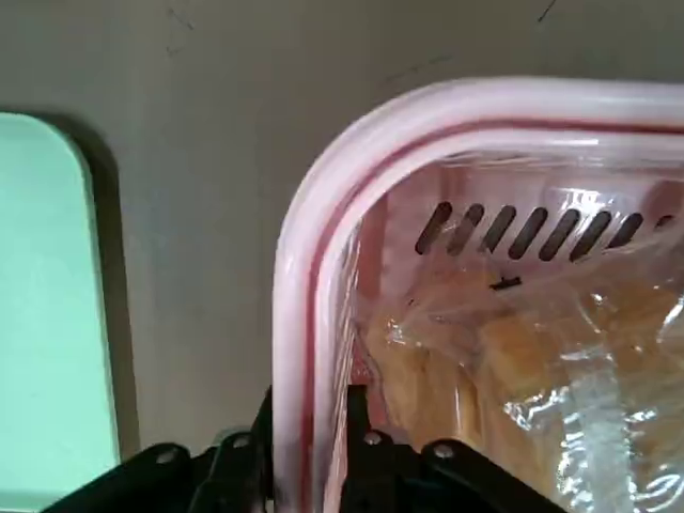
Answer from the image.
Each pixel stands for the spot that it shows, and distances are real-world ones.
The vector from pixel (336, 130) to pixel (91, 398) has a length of 23.7 centimetres.
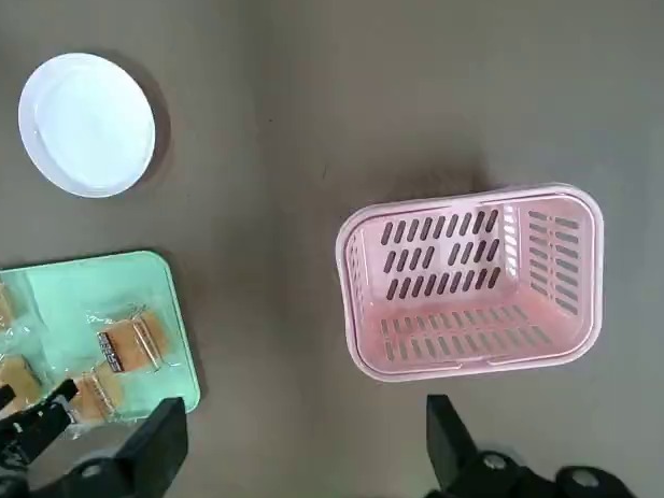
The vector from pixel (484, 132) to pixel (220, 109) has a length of 35.3 centimetres.
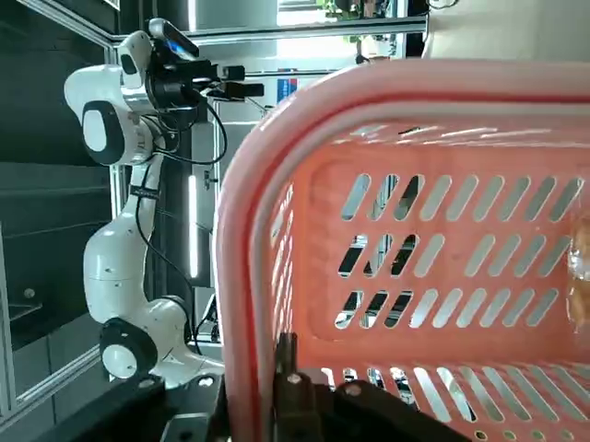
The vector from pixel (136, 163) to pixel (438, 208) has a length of 68.3 centimetres.
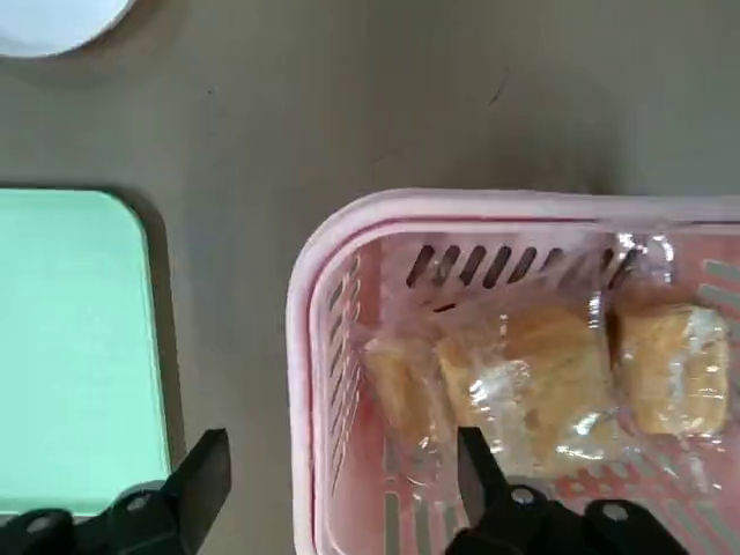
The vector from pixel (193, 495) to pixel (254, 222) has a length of 23.0 centimetres.
